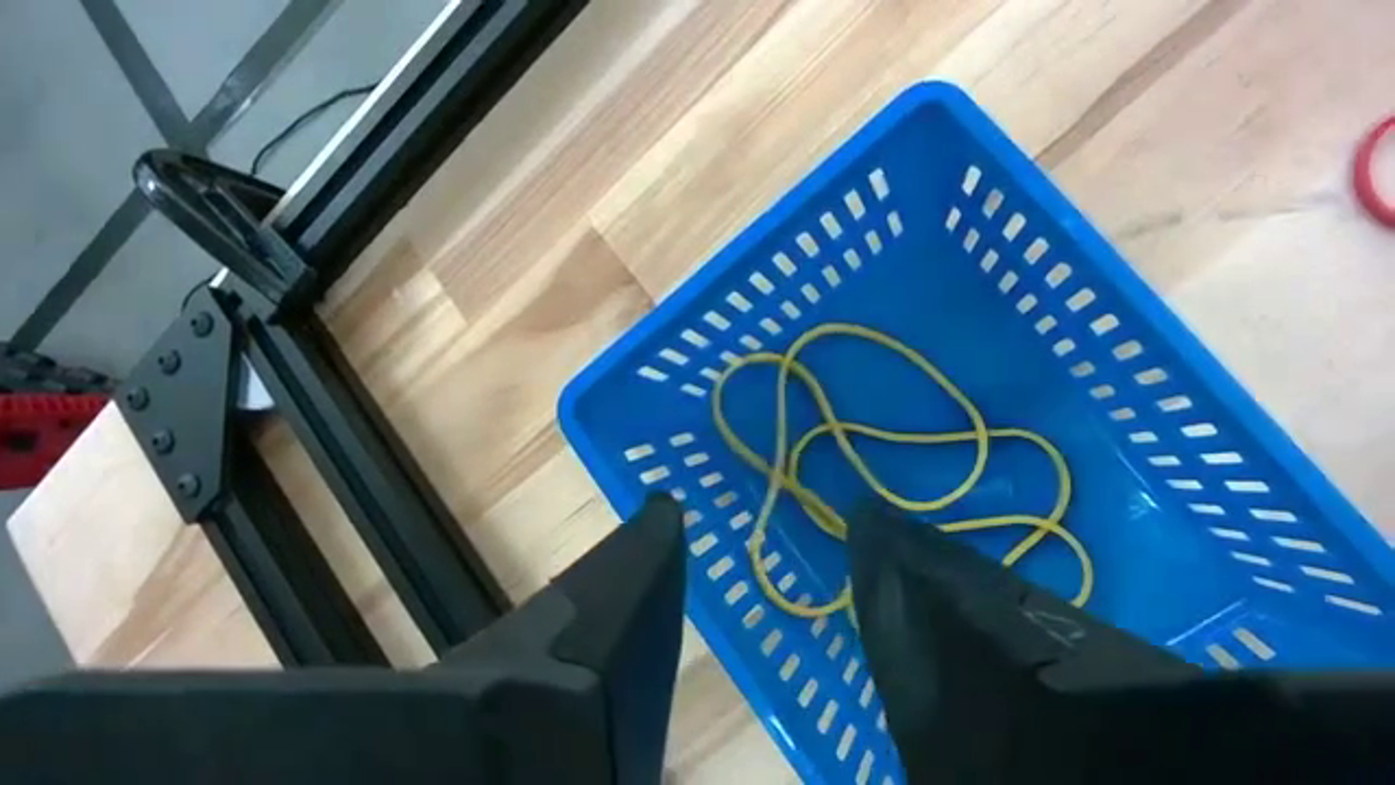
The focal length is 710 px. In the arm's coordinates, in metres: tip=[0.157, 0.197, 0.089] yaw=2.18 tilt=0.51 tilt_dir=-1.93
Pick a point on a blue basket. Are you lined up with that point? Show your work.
Blue basket: at (927, 243)
Spot straight below the gripper: (844, 488)
Offset right in the picture ~ 0.025 m
Offset up in the picture ~ 0.067 m
Picture right, in the arm's axes = (cos(yaw), sin(yaw)) = (cos(2.18), sin(2.18)) = (-0.572, 0.820)
Picture up, in the arm's axes = (-sin(yaw), cos(yaw)) = (-0.820, -0.572)
Move = offset right * picture right + offset up * picture up = 0.025 * (-0.572, 0.820) + 0.067 * (-0.820, -0.572) = (-0.069, -0.018) m
New position = tip + move = (0.157, 0.197) + (-0.069, -0.018) = (0.088, 0.179) m
Length of the move = sqrt((-0.069)**2 + (-0.018)**2) = 0.071 m
Lined up (within 0.02 m)? 0.071 >= 0.02, so no
